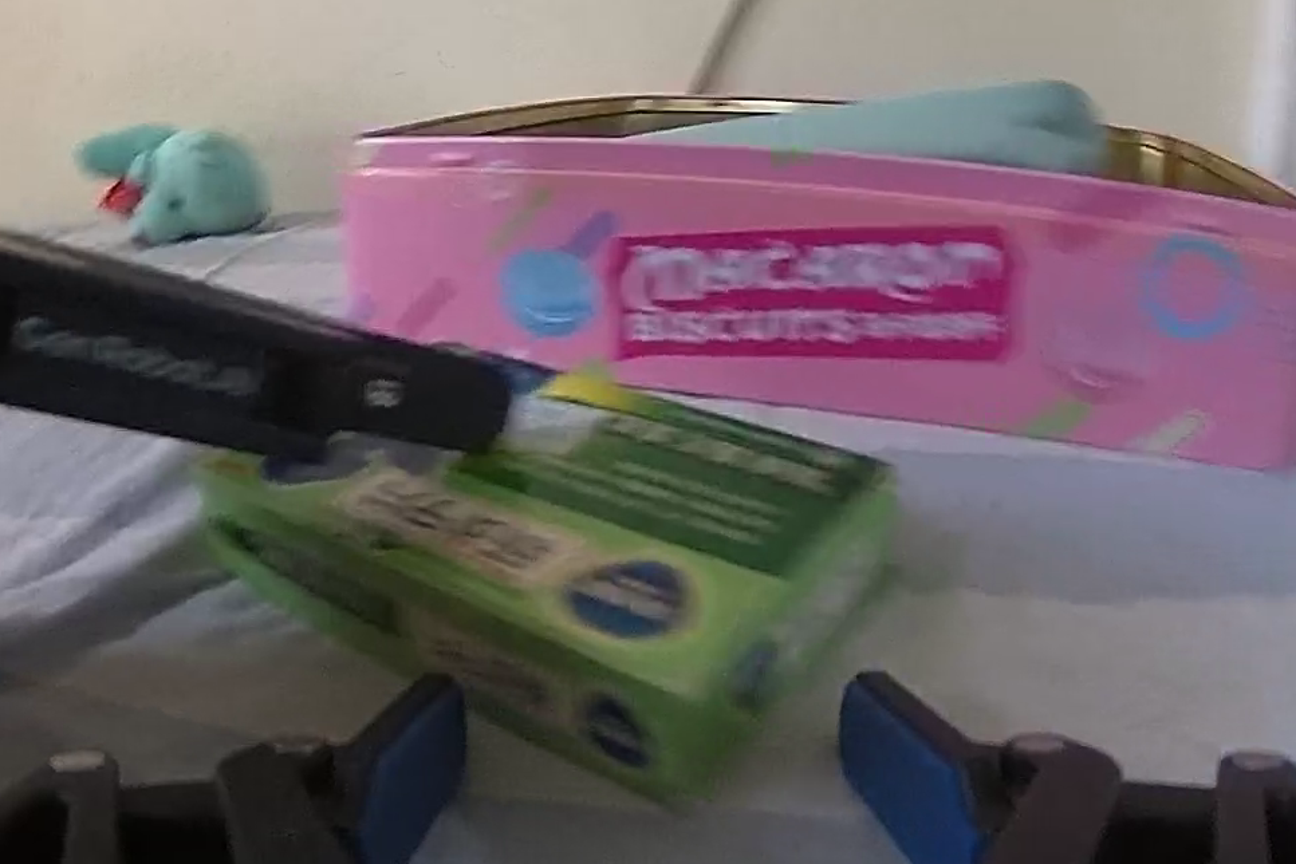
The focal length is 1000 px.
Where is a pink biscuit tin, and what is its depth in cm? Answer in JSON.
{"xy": [1151, 303], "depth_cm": 23.3}
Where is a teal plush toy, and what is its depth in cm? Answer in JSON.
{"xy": [176, 182], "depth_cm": 50.0}
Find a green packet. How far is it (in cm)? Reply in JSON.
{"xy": [638, 569], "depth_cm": 14.5}
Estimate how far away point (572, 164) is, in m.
0.27
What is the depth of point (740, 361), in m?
0.28
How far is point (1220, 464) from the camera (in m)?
0.24
